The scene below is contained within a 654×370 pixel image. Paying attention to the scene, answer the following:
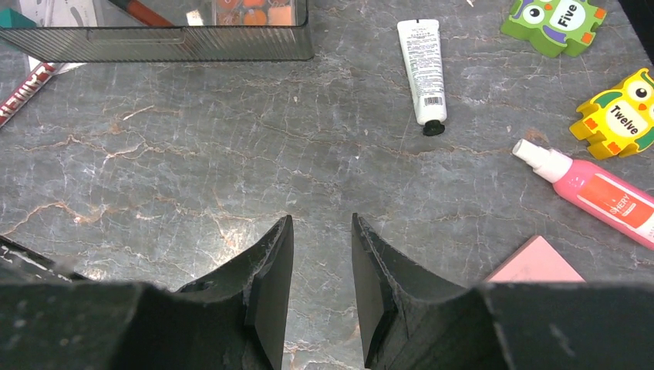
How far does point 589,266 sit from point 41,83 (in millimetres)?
530

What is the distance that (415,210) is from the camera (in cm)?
28.3

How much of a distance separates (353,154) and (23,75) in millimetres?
351

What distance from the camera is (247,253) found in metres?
0.10

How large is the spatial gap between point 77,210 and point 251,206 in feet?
0.56

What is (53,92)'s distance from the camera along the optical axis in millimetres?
336

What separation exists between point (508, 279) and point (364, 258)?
21.0 cm

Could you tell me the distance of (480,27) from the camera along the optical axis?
304 mm

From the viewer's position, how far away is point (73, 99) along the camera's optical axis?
1.091 ft

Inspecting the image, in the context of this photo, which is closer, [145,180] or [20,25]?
[145,180]

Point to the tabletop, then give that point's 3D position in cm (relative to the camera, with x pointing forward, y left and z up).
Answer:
(193, 154), at (31.0, 12.3, 3.0)

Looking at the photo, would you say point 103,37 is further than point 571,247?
No

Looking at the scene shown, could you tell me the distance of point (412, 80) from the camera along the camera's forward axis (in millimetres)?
290

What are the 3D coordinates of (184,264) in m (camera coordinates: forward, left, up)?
(0.294, 0.125, -0.069)

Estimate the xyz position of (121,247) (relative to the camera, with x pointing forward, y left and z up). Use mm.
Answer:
(303, 186, -56)

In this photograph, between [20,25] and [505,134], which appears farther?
[20,25]

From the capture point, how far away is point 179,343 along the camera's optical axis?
1.67 inches

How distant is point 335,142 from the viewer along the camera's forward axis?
299 millimetres
